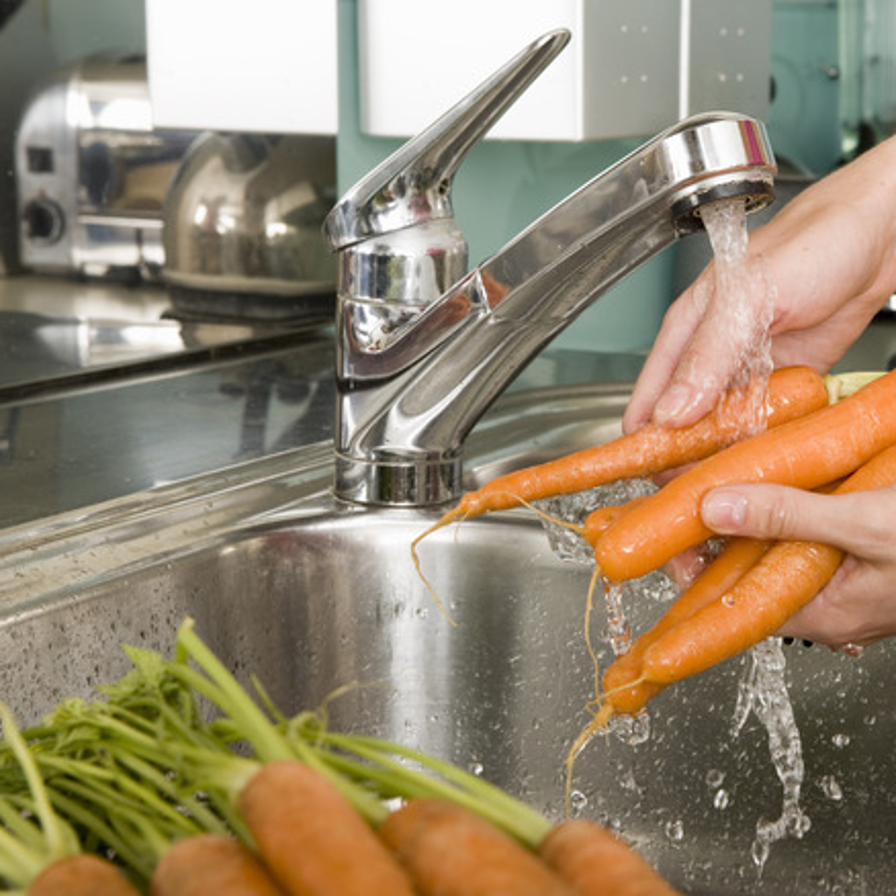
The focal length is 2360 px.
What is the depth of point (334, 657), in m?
1.025
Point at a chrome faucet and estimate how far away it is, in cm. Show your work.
Pixel: (502, 301)
Edge pixels: (338, 412), (727, 113)
Span in pixels = sqrt((727 - 338)^2 + (412 - 113)^2) = 491 px
Actual span ≈ 20.6 cm
Depth = focal length * actual span / span in pixels = 2360 * 20.6 / 491 = 99.0 cm
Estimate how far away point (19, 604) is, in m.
0.896
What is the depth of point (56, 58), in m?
1.197
